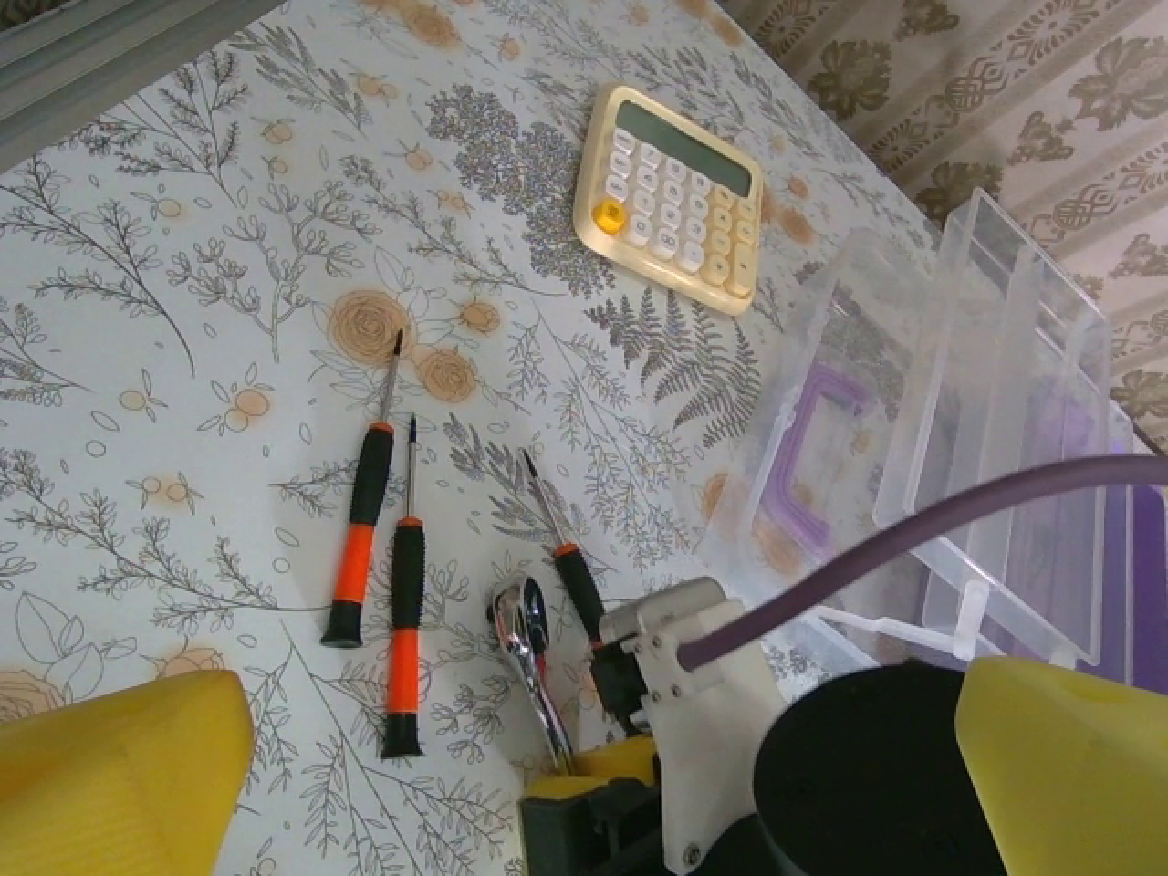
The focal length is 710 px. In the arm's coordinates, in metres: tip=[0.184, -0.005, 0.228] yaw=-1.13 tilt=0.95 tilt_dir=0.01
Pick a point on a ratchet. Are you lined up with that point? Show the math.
Ratchet: pixel (526, 639)
Where the gripper would land if lowered vertically: (312, 717)
Offset right in the picture ≈ 0.081 m
Offset up in the picture ≈ 0.031 m
Picture right, in the arm's axes = (cos(yaw), sin(yaw)) = (cos(-1.13), sin(-1.13)) = (0.427, -0.904)
Picture up, in the arm's axes = (-sin(yaw), cos(yaw)) = (0.904, 0.427)
Move = offset right · picture right + offset up · picture up = 0.081 · (0.427, -0.904) + 0.031 · (0.904, 0.427) = (0.063, -0.060) m
Target = tip + move = (0.184, -0.005) + (0.063, -0.060) = (0.247, -0.065) m
Length of the move = √(0.063² + (-0.060)²) = 0.087 m
Lined up (within 0.02 m)? 0.087 ≥ 0.02, so no
